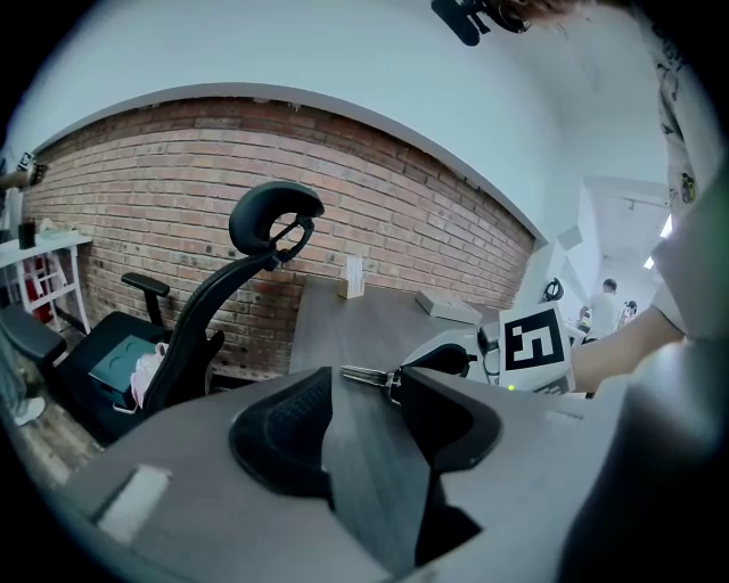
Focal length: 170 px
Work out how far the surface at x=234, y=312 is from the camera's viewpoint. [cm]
About 64.7 centimeters.
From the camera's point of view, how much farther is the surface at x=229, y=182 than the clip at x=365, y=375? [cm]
About 25.8 centimeters.
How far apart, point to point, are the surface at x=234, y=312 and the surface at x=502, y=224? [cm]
About 160.6 centimeters.
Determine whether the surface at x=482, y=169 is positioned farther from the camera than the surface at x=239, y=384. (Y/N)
N.
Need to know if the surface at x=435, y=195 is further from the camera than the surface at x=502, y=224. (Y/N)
N.
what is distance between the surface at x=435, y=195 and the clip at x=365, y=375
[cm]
About 83.6 centimeters.
